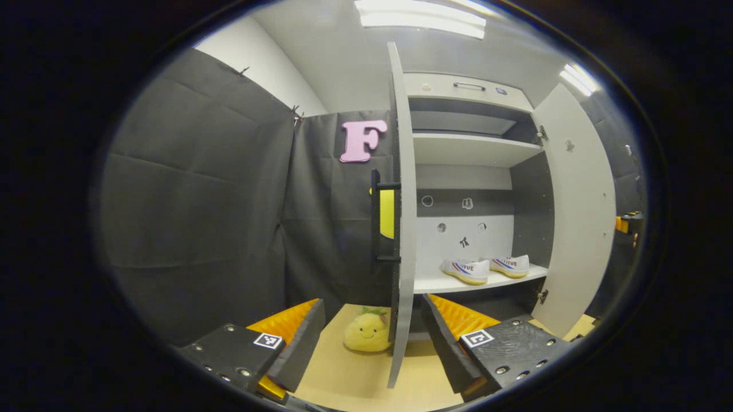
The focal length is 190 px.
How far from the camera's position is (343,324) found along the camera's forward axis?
795 millimetres

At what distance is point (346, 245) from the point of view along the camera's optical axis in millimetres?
1025

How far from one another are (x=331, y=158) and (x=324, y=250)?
654 mm

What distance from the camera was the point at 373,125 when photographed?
3.666 ft

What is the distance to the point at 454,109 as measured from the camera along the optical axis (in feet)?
1.624

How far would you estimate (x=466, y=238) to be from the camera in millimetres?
687

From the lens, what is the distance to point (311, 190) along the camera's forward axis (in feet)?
3.544

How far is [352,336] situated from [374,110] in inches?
60.00

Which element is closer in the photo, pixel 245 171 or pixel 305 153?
pixel 245 171

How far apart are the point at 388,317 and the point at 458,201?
622 mm

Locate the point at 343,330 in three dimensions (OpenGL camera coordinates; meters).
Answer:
(-0.121, -0.708, -0.739)

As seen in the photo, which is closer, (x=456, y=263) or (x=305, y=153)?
(x=456, y=263)

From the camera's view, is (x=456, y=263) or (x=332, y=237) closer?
(x=456, y=263)

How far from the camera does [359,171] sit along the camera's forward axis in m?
1.088

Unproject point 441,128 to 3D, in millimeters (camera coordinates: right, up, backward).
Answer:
(316, 387, -663)

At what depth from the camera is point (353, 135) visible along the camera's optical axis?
3.699ft

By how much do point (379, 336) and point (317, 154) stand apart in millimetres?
1188

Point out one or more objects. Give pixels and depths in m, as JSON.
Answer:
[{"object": "yellow plush toy", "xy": [366, 335], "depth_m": 0.562}]
